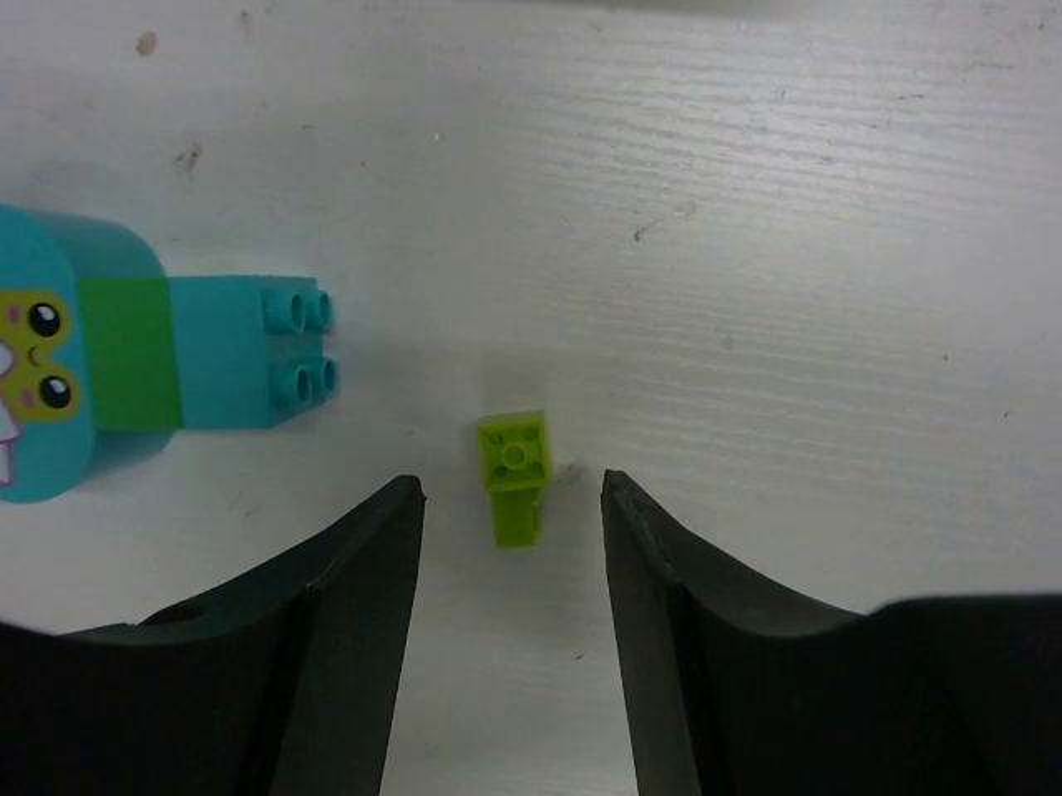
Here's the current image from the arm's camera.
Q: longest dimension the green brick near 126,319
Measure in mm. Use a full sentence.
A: Lengthwise, the green brick near 126,319 comes in at around 31 millimetres.
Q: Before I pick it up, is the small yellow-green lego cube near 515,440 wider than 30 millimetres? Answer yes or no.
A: no
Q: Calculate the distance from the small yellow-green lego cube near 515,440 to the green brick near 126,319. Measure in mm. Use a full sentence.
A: The segment joining the small yellow-green lego cube near 515,440 and the green brick near 126,319 has a length of 86 millimetres.
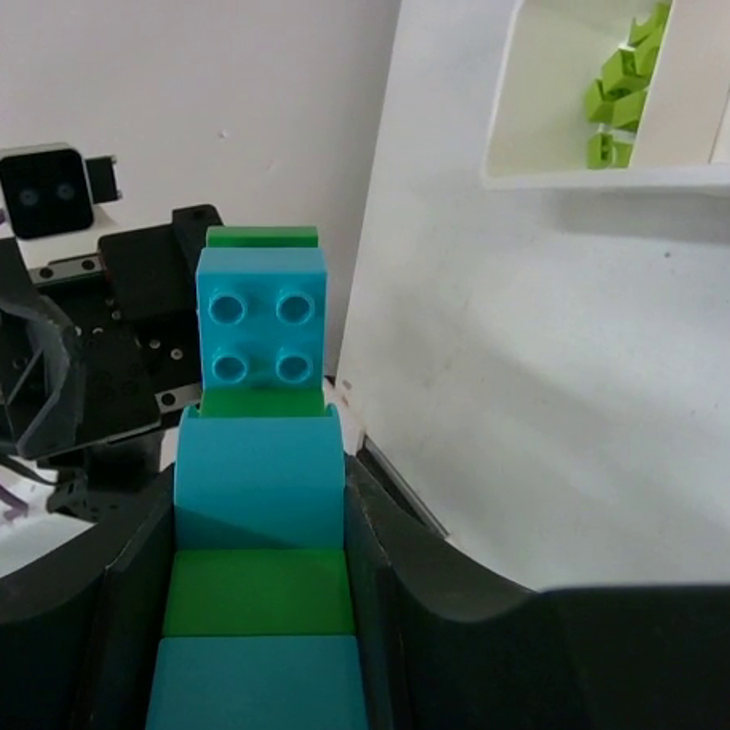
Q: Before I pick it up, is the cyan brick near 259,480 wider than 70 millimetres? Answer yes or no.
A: no
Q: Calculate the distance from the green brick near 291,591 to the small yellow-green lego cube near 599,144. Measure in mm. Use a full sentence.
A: The segment joining the green brick near 291,591 and the small yellow-green lego cube near 599,144 has a length of 301 millimetres.
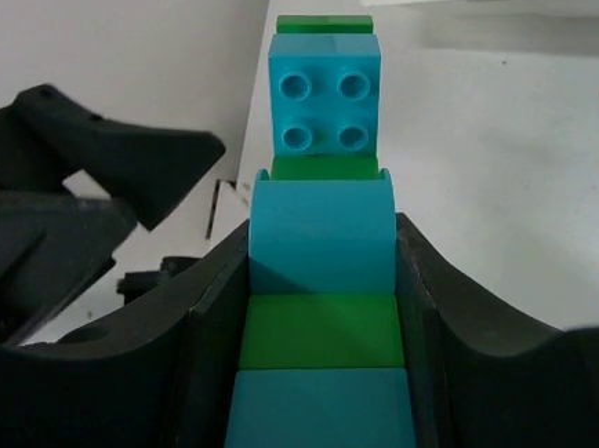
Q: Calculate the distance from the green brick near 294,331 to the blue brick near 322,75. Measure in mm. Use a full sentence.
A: The segment joining the green brick near 294,331 and the blue brick near 322,75 has a length of 71 millimetres.
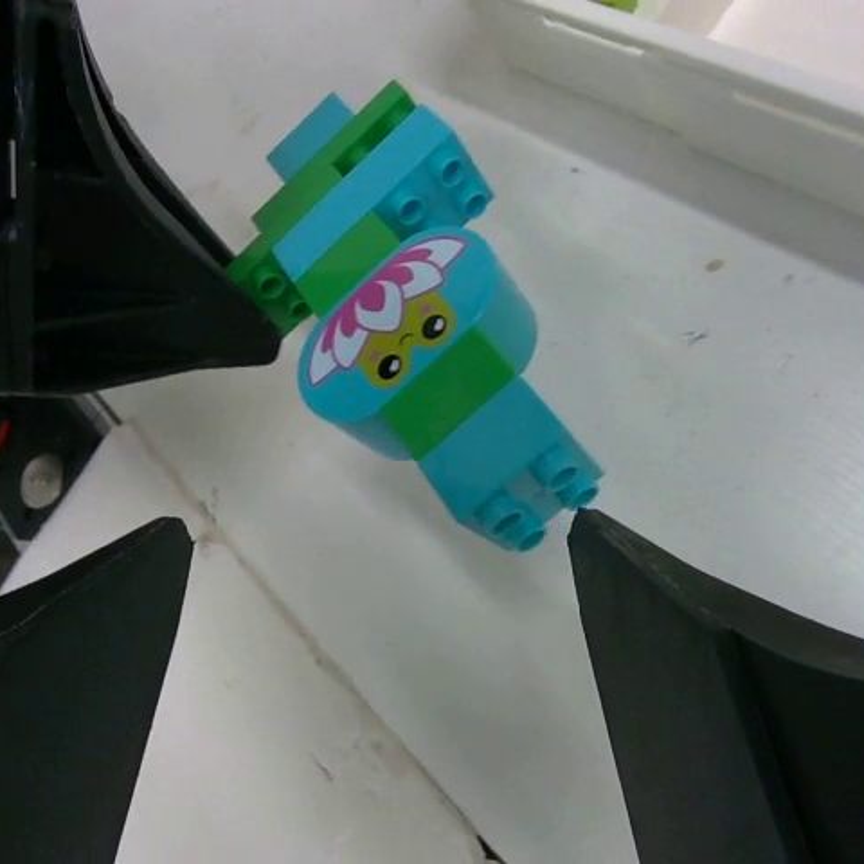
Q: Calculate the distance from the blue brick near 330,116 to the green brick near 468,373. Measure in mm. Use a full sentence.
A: The segment joining the blue brick near 330,116 and the green brick near 468,373 has a length of 117 millimetres.
